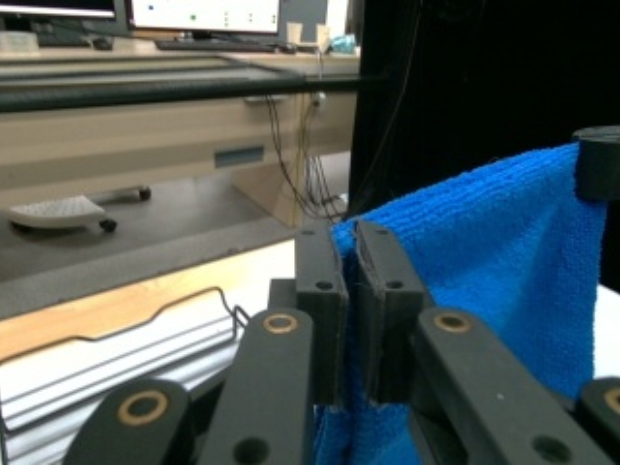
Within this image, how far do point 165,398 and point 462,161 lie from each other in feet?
5.49

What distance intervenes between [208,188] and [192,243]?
1.823 ft

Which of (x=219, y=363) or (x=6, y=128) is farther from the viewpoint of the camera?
(x=6, y=128)

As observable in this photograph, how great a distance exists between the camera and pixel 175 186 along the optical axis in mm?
2188

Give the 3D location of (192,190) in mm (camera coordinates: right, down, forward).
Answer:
(-610, -216, 2160)

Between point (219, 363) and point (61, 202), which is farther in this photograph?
point (61, 202)

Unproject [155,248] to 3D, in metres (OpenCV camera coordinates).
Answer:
(-0.613, 0.066, 1.648)

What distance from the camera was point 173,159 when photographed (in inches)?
56.92

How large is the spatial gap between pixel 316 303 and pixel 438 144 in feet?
5.44

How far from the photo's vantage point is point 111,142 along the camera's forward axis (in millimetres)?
1301

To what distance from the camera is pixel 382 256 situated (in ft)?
0.29

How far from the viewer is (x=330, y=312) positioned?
0.258ft

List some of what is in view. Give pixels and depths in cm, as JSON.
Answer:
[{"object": "blue terry cloth", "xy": [506, 270], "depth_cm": 14.3}]

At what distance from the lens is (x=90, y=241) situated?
5.419 ft

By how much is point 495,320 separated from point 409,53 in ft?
4.66

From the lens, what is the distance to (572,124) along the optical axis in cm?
125.5

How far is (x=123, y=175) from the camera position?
4.478ft

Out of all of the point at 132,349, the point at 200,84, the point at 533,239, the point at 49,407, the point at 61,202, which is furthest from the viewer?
the point at 61,202
